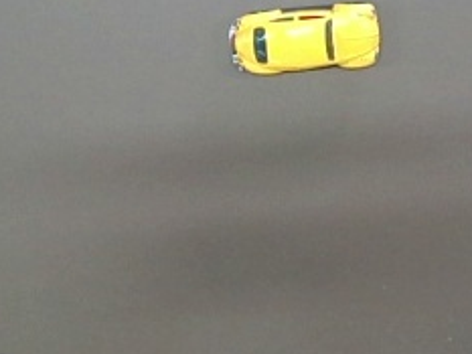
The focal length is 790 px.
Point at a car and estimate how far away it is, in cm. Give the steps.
Pixel: (306, 37)
Edge pixels: (229, 43), (379, 33)
Span in pixels = √((379 - 229)² + (43 - 33)²) = 150 px
Actual span ≈ 10.9 cm
Distance from the camera = focal length × actual span / span in pixels = 790 × 10.9 / 150 = 57.4 cm
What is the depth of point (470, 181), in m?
0.609
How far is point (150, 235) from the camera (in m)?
0.613
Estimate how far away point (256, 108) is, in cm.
60.0
